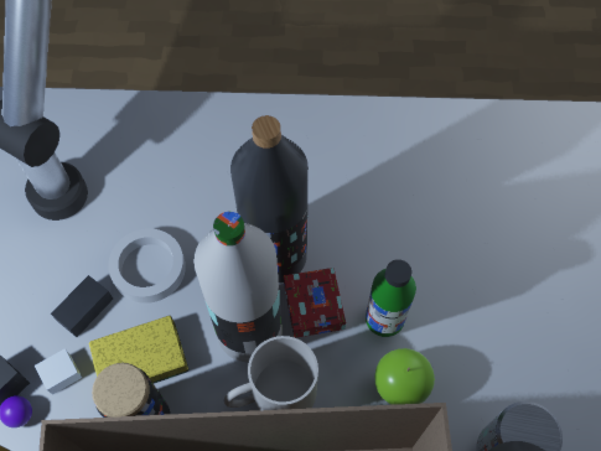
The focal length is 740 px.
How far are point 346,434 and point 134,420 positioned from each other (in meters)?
0.244

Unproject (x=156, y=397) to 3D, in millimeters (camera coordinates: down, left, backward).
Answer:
(199, 166, -845)

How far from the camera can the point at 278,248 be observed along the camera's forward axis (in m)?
0.925

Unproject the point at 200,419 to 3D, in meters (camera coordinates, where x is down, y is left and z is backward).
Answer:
(0.193, 0.100, -0.729)

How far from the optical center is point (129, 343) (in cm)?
95.0

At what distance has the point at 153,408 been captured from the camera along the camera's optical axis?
2.736ft

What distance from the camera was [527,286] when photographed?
1.021 m

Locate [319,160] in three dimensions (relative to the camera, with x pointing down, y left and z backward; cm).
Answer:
(-9.7, -2.8, -111.6)

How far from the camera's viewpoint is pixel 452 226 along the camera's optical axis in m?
1.065

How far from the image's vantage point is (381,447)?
910mm

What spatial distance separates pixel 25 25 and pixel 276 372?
517 mm

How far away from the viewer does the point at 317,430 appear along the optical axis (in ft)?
2.628

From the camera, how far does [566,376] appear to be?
0.964m

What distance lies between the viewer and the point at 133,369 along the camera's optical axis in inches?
32.08

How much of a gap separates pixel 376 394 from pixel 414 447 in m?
0.085
